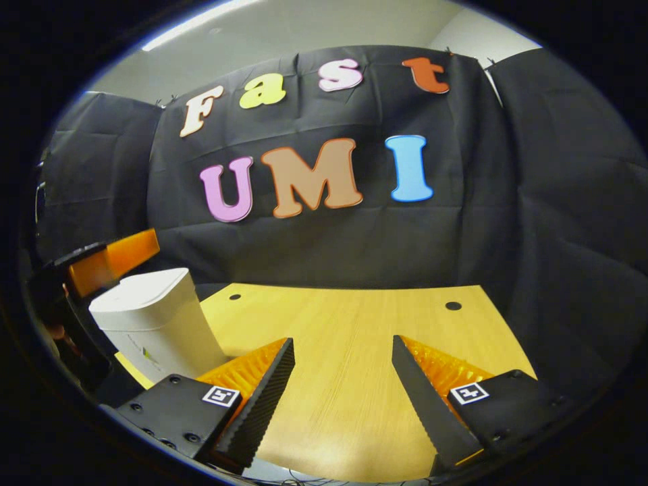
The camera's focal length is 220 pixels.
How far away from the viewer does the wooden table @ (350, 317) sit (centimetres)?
Approximately 66.0 cm.
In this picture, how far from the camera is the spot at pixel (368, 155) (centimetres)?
80.6 cm, roughly.
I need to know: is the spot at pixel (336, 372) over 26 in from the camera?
No
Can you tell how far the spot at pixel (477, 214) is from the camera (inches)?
About 30.0 in.
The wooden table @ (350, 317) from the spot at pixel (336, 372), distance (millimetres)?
My estimate is 258 mm.
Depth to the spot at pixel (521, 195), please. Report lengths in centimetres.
It's 67.8 cm away.
